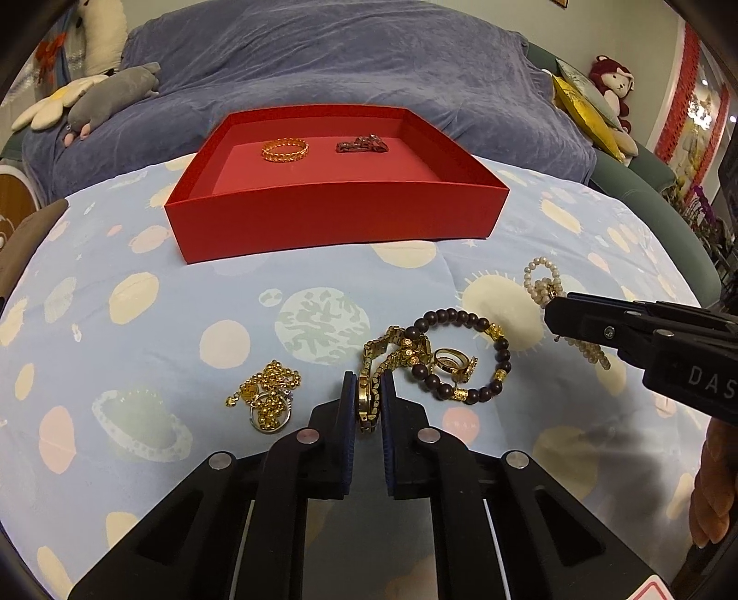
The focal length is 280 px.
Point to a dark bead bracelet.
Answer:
[461,317]

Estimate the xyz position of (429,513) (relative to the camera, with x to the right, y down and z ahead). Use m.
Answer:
(0.026, 0.088, 0.100)

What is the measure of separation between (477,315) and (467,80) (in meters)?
1.201

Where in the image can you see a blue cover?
(346,60)

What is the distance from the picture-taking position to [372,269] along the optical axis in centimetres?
18.5

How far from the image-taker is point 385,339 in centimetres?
14.9

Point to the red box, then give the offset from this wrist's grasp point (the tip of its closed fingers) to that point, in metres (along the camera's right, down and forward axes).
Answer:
[332,221], offset (-0.025, -0.092, 0.047)

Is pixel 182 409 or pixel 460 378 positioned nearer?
pixel 182 409

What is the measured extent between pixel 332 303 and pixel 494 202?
0.469ft

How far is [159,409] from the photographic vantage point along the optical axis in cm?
10.9

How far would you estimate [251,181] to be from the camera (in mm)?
244

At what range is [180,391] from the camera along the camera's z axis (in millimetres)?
118

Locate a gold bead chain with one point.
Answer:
(267, 397)

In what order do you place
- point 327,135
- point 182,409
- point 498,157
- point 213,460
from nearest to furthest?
1. point 213,460
2. point 182,409
3. point 327,135
4. point 498,157

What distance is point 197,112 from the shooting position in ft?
1.728

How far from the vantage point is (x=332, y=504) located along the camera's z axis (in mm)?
99

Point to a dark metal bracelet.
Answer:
(363,144)

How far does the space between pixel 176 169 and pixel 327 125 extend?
0.203 m

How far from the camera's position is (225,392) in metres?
0.123

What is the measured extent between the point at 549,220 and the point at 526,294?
0.156 m

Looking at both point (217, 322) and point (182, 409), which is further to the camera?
point (217, 322)

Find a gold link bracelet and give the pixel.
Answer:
(385, 352)

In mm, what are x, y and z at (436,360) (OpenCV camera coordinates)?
(35, 27, 147)
